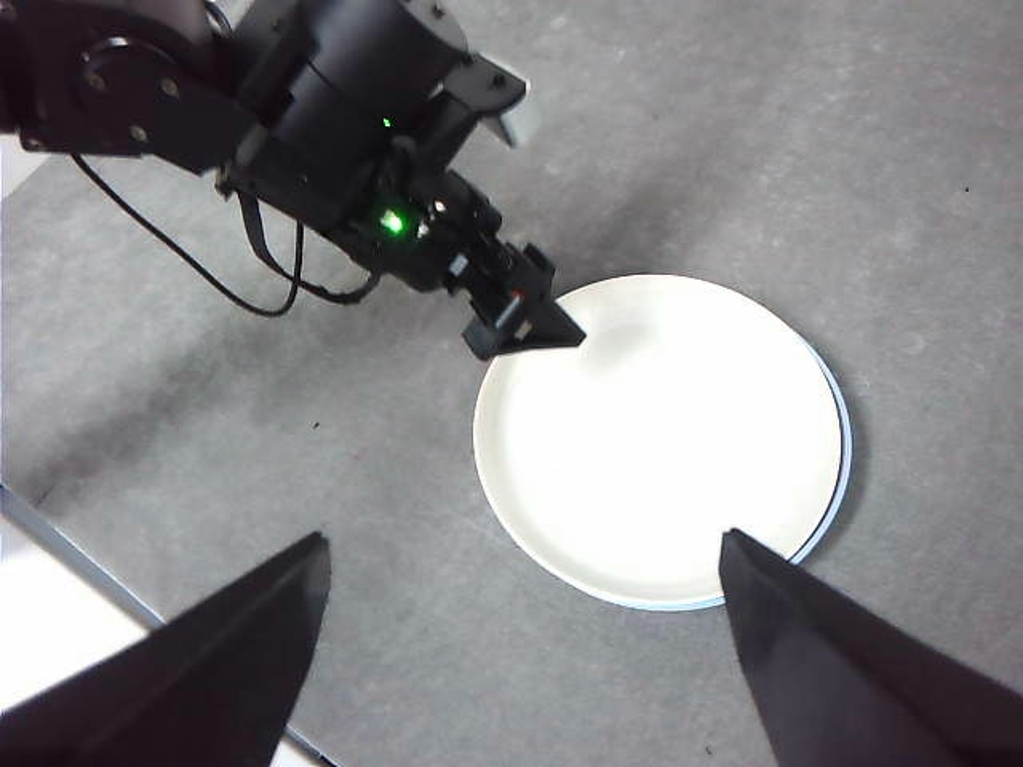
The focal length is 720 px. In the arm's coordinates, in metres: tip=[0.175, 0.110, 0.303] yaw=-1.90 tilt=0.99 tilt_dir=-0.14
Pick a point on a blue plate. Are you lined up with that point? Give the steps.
Blue plate: pixel (843, 465)
Spot straight below the gripper: (681, 761)
Gap right in the image ≈ 0.103 m
Gap up in the image ≈ 0.140 m
Image right, in the arm's axes = (cos(yaw), sin(yaw)) = (cos(-1.90), sin(-1.90)) = (-0.323, -0.946)
Image up, in the arm's axes = (-sin(yaw), cos(yaw)) = (0.946, -0.323)
Move = gap right × image right + gap up × image up = 0.103 × (-0.323, -0.946) + 0.140 × (0.946, -0.323) = (0.099, -0.143) m
New position = tip + move = (0.175, 0.110) + (0.099, -0.143) = (0.274, -0.033) m
Distance to move = √(0.099² + (-0.143)²) = 0.174 m
Lined up (within 0.02 m)? 0.174 ≥ 0.02, so no
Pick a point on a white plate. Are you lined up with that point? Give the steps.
White plate: pixel (662, 441)
Spot straight below the gripper: (681, 761)
Gap right in the image ≈ 0.009 m (measured in the arm's xy plane; from this camera angle, the point appears left of the landing spot)
Gap up in the image ≈ 0.169 m
Image right, in the arm's axes = (cos(yaw), sin(yaw)) = (cos(-1.90), sin(-1.90)) = (-0.323, -0.946)
Image up, in the arm's axes = (-sin(yaw), cos(yaw)) = (0.946, -0.323)
Move = gap right × image right + gap up × image up = 0.009 × (-0.323, -0.946) + 0.169 × (0.946, -0.323) = (0.157, -0.063) m
New position = tip + move = (0.175, 0.110) + (0.157, -0.063) = (0.332, 0.047) m
Distance to move = √(0.157² + (-0.063)²) = 0.169 m
Lined up (within 0.02 m)? 0.169 ≥ 0.02, so no
